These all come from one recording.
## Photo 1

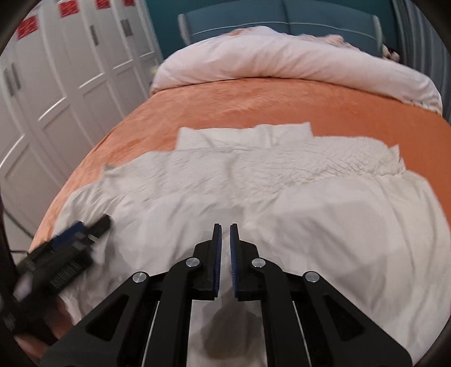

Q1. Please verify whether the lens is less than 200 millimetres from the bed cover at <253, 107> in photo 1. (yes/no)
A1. No

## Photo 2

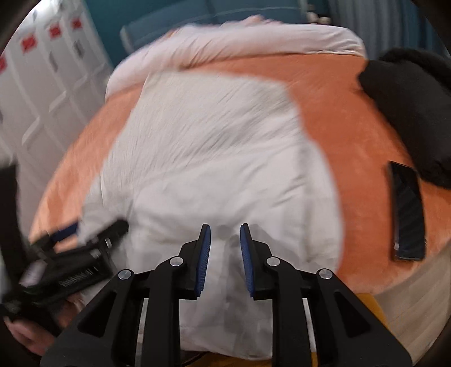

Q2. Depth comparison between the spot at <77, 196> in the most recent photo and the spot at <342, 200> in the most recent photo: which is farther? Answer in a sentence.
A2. The spot at <77, 196> in the most recent photo is farther.

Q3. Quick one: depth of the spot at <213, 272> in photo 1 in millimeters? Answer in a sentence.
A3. The depth is 72 millimetres.

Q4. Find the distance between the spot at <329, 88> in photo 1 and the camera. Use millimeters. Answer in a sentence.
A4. Its depth is about 482 millimetres.

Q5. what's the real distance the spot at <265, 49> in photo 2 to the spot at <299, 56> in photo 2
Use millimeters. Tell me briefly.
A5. 183 millimetres

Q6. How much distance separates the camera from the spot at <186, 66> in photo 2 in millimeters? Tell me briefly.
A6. Roughly 707 millimetres from the viewpoint.

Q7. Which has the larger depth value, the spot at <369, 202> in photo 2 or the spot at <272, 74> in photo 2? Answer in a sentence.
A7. The spot at <272, 74> in photo 2 is the farther one.

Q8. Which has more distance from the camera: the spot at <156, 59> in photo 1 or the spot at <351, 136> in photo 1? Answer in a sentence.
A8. That's the spot at <156, 59> in photo 1.

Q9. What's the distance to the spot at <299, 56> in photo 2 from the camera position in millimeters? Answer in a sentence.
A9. That's 619 millimetres.

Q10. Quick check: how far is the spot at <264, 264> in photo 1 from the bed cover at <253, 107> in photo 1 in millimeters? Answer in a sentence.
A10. It comes to 451 millimetres.

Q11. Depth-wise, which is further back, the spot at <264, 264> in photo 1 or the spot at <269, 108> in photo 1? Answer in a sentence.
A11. That would be the spot at <269, 108> in photo 1.

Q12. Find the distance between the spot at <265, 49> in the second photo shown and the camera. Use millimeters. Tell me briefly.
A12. Roughly 603 millimetres.

